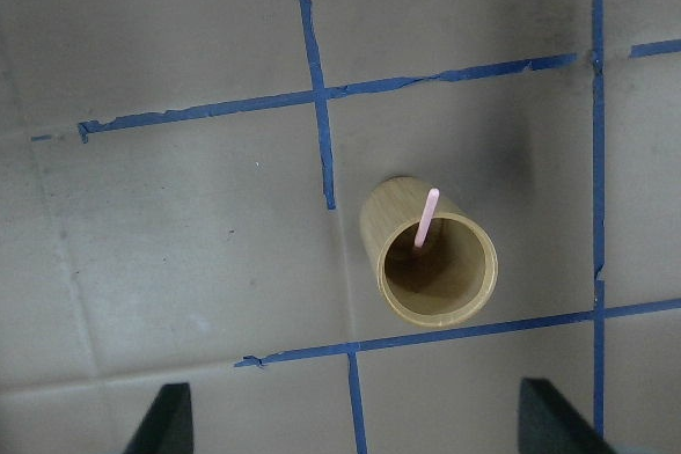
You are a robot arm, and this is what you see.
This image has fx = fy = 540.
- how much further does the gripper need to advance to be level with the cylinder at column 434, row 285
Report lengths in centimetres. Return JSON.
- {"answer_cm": 25.4}
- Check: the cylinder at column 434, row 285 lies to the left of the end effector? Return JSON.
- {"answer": false}
